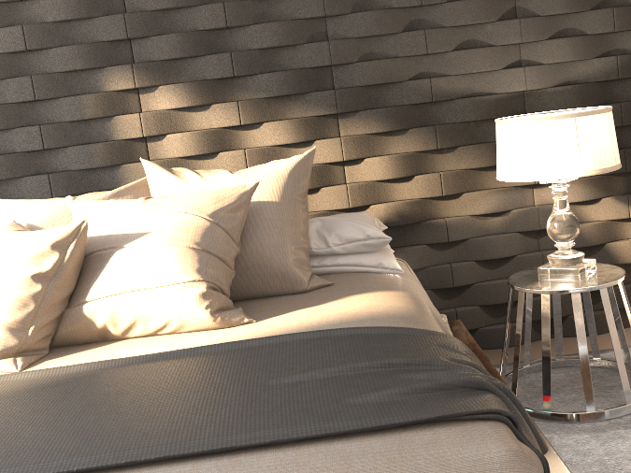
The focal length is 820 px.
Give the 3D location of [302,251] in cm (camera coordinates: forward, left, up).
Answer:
(282, 4, -5)

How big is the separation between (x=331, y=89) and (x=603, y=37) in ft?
3.85

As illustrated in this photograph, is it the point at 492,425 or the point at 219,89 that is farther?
the point at 219,89

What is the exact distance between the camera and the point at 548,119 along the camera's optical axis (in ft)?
9.30

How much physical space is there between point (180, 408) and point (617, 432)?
1.70 metres

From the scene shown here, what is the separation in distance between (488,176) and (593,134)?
2.26 feet

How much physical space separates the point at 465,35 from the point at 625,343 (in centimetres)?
143

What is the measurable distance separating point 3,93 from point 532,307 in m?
2.38

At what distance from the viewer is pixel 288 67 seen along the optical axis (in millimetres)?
3400

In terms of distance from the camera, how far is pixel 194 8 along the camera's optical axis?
3349 mm

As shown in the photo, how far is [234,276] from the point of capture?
2596mm

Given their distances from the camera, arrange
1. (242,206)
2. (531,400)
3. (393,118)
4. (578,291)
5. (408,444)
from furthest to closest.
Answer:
(393,118) → (531,400) → (578,291) → (242,206) → (408,444)

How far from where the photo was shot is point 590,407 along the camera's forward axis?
9.57 ft

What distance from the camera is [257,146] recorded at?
3.45 meters

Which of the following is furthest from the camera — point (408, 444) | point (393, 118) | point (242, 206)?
point (393, 118)

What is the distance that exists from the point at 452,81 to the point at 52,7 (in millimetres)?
1640

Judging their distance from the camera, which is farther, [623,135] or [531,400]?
[623,135]

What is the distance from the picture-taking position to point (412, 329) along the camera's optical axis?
7.13 feet

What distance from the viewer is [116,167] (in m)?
3.45

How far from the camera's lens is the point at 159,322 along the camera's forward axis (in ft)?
8.00

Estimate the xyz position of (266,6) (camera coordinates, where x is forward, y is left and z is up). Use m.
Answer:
(3.36, 0.20, 0.94)

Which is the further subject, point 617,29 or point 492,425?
point 617,29

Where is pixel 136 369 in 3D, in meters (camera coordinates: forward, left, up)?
(2.10, 0.45, -0.33)
